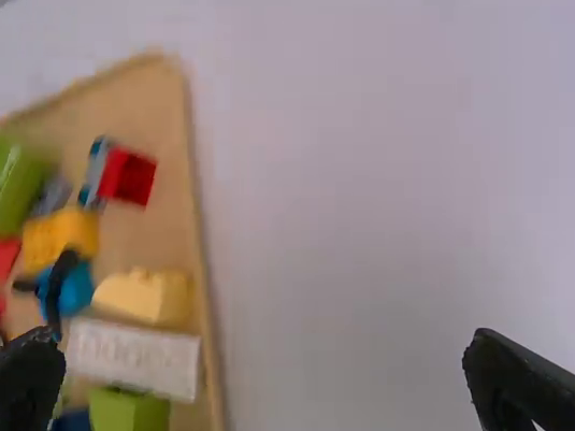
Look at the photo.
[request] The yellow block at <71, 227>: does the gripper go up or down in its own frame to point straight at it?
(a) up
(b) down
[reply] b
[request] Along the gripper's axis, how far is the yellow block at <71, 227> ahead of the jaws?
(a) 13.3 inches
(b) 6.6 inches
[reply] b
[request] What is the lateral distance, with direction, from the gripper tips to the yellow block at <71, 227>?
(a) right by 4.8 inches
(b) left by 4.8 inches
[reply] b
